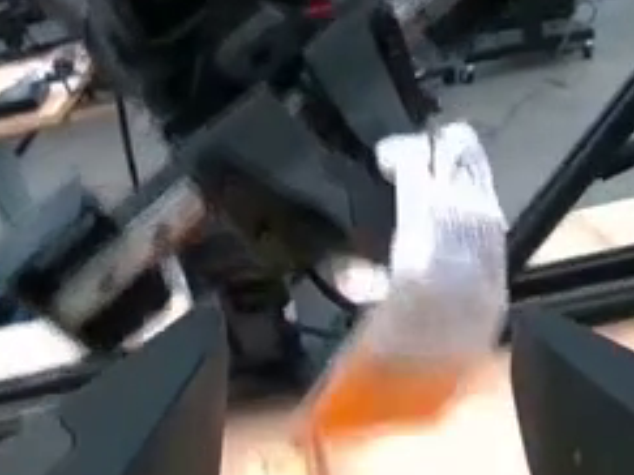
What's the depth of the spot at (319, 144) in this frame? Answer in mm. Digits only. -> 217
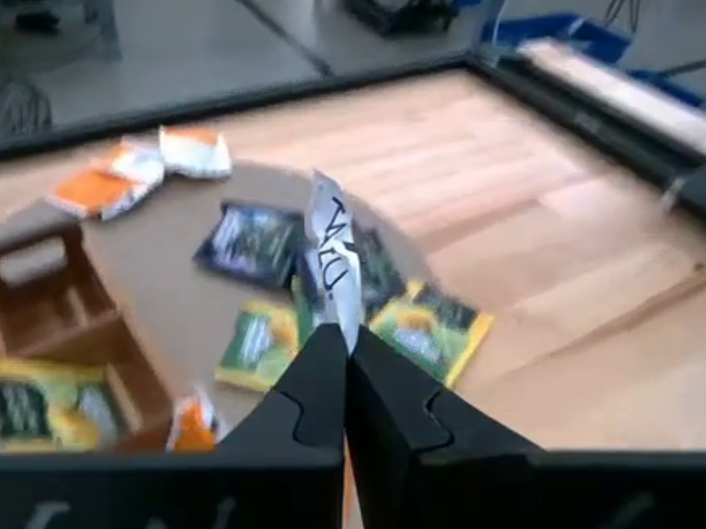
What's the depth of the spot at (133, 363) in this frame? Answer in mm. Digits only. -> 298
